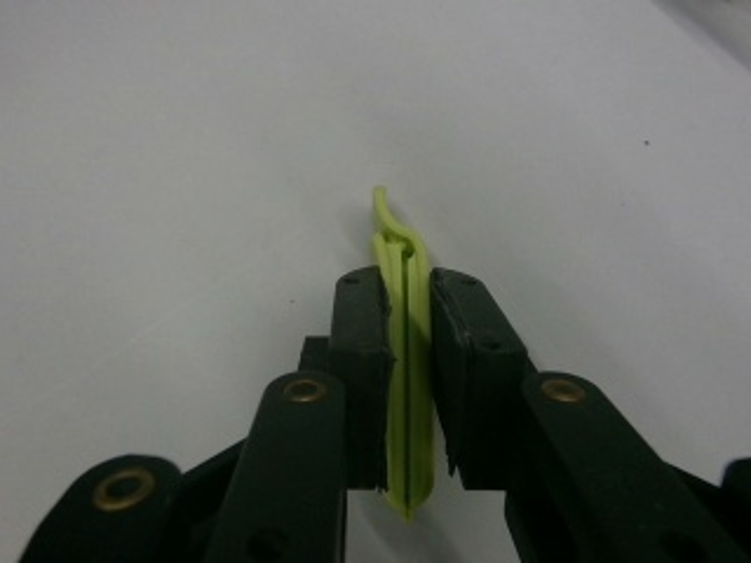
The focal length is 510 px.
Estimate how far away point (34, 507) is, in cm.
10.4
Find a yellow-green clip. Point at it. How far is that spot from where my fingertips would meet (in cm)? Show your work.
Where the fingertips would meet: pixel (403, 310), depth ≈ 11.2 cm
Yellow-green clip: pixel (404, 353), depth ≈ 9.1 cm
Ahead = object depth - fingertip depth = 9.1 - 11.2 = -2.1 cm
Right of the fingertips ≈ -0.1 cm
Down from the fingertips ≈ 0.6 cm
Straight-line distance = √(ahead² + right² + down²) = √((-2.1)² + (-0.1)² + 0.6²) = 2.2 cm
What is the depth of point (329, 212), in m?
0.122
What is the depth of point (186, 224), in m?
0.122
